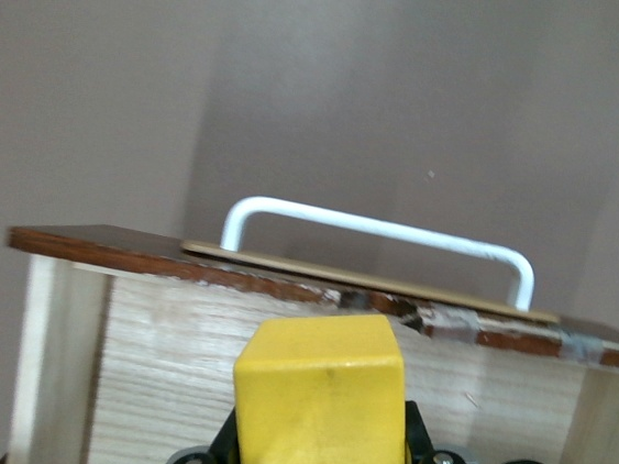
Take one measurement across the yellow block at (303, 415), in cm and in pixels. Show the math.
Real size ≈ 5.2 cm
Opposite edges: (236, 418), (404, 411)
Apparent size = sqrt((404 - 236)^2 + (418 - 411)^2) = 168 px
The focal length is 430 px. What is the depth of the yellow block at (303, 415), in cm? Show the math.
Depth = focal length * real size / apparent size = 430 * 5.2 / 168 = 13.3 cm
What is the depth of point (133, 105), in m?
0.335
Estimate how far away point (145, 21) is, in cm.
32.5
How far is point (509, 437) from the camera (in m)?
0.277
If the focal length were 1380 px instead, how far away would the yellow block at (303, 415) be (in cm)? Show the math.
Depth = focal length * real size / apparent size = 1380 * 5.2 / 168 = 42.7 cm
